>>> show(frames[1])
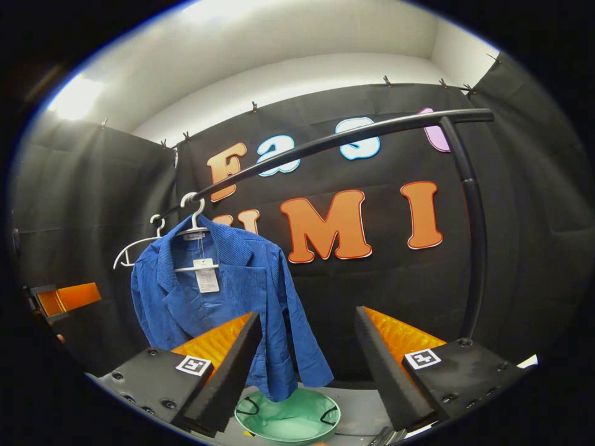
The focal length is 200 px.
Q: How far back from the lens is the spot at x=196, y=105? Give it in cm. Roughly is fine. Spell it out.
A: one hundred nineteen centimetres
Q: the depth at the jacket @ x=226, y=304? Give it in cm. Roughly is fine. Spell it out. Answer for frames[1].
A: forty-four centimetres
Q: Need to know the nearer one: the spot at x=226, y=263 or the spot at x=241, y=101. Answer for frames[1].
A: the spot at x=226, y=263
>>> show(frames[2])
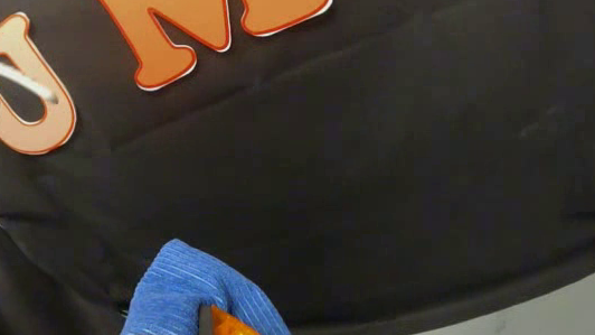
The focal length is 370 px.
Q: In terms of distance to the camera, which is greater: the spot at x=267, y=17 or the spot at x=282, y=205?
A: the spot at x=282, y=205
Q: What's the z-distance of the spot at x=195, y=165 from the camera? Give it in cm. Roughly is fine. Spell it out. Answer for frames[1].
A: one hundred one centimetres
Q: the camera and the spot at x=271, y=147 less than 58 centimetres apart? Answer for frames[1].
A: no
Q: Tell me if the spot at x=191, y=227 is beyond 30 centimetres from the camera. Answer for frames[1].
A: yes
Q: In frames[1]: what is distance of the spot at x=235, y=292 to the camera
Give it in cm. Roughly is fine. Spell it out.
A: forty centimetres
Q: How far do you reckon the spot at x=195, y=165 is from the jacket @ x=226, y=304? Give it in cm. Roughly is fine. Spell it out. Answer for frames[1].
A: ninety-four centimetres
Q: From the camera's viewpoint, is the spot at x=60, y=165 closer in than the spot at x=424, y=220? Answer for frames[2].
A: yes
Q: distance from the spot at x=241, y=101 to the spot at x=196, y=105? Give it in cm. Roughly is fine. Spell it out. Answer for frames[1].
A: forty-seven centimetres
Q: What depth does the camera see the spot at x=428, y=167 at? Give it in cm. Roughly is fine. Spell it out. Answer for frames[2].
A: seventy-one centimetres
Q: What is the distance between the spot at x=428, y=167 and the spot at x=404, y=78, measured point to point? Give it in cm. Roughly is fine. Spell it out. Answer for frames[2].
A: twenty-one centimetres
